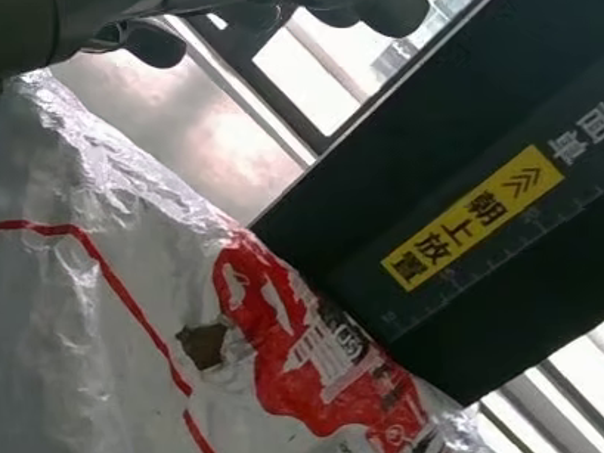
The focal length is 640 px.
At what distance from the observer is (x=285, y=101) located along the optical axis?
292.6cm

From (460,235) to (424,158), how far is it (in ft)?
0.138

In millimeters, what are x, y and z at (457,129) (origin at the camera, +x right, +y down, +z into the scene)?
(72, -46, 304)

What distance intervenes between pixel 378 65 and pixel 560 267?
8.607 ft

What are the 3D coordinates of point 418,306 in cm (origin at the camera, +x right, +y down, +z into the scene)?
(5.9, 4.1, 34.1)

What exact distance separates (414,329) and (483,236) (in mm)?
63

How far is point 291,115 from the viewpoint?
2.933 meters

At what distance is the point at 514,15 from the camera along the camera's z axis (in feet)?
0.922

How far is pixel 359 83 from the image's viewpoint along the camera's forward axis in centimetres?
288.4

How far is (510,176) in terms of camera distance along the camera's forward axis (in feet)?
1.004

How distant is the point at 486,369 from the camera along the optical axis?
346mm

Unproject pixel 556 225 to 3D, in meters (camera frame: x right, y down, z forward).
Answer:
(0.117, -0.001, 0.309)

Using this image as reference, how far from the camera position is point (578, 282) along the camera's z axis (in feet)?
1.046

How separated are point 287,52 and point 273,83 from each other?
153mm

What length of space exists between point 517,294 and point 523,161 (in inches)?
2.68

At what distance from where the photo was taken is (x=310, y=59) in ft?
9.483

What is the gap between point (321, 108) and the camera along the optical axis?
295.8cm
